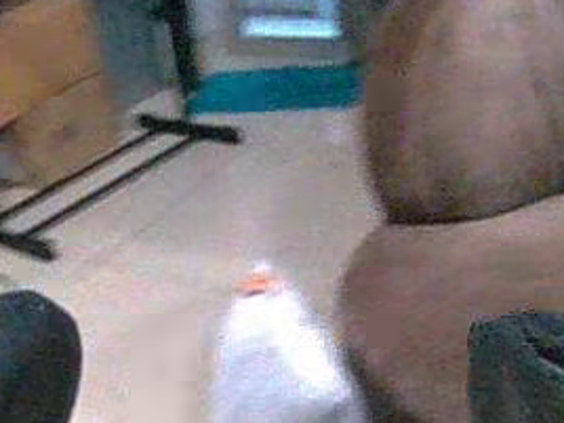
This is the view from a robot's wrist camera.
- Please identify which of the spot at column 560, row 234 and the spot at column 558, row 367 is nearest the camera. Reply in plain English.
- The spot at column 558, row 367 is nearer.
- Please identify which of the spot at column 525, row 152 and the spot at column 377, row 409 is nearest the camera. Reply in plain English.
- The spot at column 377, row 409 is nearer.
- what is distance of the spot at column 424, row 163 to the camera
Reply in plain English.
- It's about 98.1 cm away.
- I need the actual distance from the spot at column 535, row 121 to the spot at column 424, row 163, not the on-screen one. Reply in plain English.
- About 14.2 cm.
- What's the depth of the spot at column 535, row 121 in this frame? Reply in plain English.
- 101.4 cm from the camera.
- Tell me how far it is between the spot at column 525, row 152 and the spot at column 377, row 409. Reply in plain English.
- About 36.5 cm apart.
